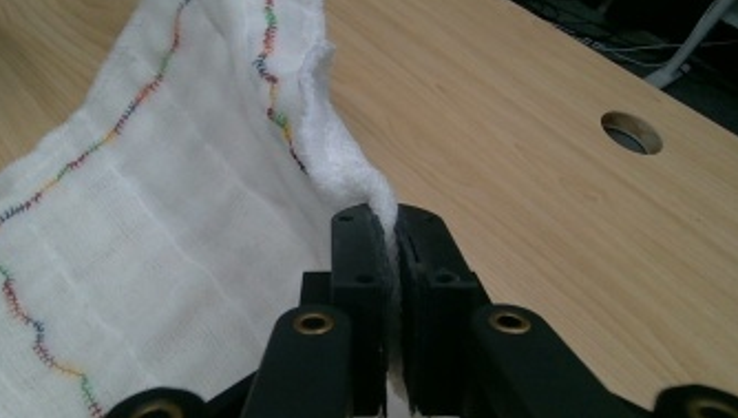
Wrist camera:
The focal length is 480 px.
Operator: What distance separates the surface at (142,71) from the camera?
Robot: Around 0.269 metres.
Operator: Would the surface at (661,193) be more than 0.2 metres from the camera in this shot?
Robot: Yes.
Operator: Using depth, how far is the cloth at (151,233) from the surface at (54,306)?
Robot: Around 0.054 metres.
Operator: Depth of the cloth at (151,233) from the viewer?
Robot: Around 0.238 metres.
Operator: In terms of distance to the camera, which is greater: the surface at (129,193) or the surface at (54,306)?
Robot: The surface at (129,193).
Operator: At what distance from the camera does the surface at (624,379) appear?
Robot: Around 0.247 metres.
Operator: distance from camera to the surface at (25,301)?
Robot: Around 0.206 metres.
